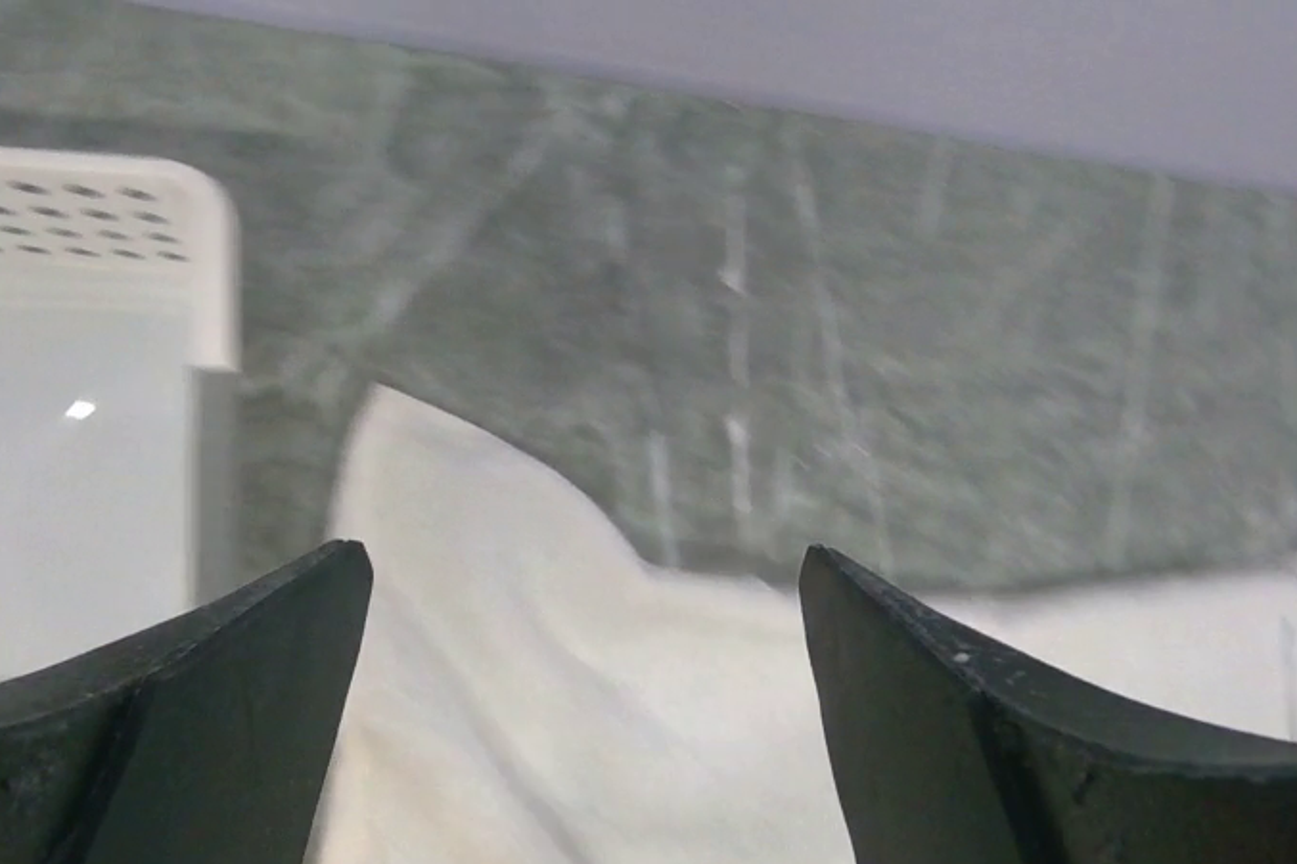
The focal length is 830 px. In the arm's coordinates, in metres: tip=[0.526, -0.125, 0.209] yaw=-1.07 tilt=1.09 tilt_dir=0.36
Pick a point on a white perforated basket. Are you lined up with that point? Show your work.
White perforated basket: at (23, 269)
Going straight down, the gripper lands at: (470, 592)
Offset right in the picture ≈ -0.171 m
Offset up in the picture ≈ 0.113 m
Picture right, in the arm's axes = (cos(yaw), sin(yaw)) = (cos(-1.07), sin(-1.07)) = (0.480, -0.877)
Picture up, in the arm's axes = (-sin(yaw), cos(yaw)) = (0.877, 0.480)
Move = offset right × picture right + offset up × picture up = -0.171 × (0.480, -0.877) + 0.113 × (0.877, 0.480) = (0.017, 0.204) m
New position = tip + move = (0.526, -0.125) + (0.017, 0.204) = (0.543, 0.079) m
Length of the move = √(0.017² + 0.204²) = 0.205 m
Lined up (within 0.02 m)? 0.205 ≥ 0.02, so no
